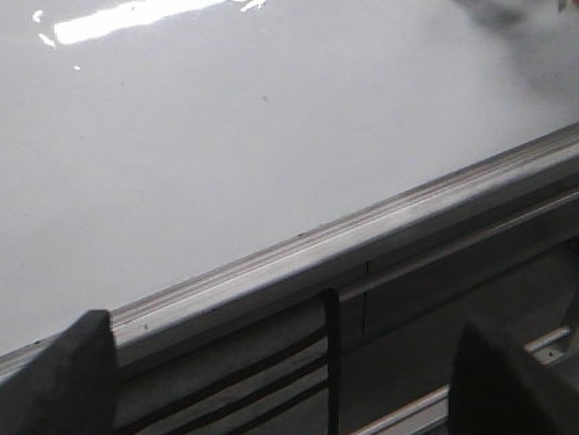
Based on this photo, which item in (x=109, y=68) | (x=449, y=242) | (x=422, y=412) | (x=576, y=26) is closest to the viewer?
(x=109, y=68)

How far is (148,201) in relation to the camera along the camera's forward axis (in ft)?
1.038

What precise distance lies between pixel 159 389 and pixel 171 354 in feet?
0.107

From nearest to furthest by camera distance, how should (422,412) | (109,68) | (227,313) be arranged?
(109,68), (227,313), (422,412)

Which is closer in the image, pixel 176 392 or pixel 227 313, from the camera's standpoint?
pixel 227 313

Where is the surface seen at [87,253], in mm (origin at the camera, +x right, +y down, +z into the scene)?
(-93, 16, 312)

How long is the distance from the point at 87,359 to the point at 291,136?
24.8 cm

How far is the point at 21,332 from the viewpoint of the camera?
31.0cm

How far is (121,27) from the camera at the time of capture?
294 mm

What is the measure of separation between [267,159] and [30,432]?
0.856 ft

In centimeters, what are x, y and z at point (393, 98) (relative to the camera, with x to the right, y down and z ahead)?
(5.5, -6.3, 35.2)

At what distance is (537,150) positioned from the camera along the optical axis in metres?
0.392

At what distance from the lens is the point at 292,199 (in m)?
0.344

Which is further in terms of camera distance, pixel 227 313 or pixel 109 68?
pixel 227 313

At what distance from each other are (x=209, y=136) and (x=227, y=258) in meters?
0.063

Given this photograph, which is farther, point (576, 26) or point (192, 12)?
point (576, 26)

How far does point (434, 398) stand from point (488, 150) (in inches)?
15.57

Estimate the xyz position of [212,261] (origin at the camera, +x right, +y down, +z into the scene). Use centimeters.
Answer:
(-3.8, 2.2, 33.6)

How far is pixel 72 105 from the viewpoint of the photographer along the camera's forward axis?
29.5cm

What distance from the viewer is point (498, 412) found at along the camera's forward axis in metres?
0.096

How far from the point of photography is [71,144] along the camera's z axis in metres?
0.298

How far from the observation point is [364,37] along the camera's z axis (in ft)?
1.111

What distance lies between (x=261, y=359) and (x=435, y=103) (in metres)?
0.212
